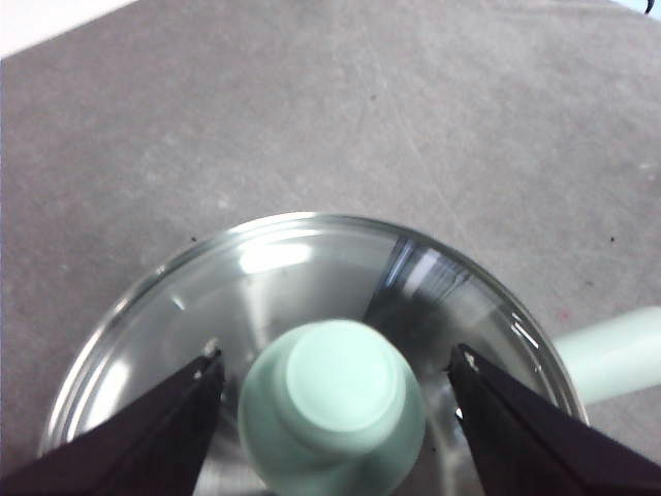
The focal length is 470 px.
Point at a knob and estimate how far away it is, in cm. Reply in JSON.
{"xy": [337, 402], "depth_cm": 10.4}
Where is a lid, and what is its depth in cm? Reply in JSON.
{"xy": [300, 269], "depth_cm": 17.8}
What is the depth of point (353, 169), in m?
0.398
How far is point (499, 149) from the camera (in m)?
0.426
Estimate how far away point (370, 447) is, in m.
0.108
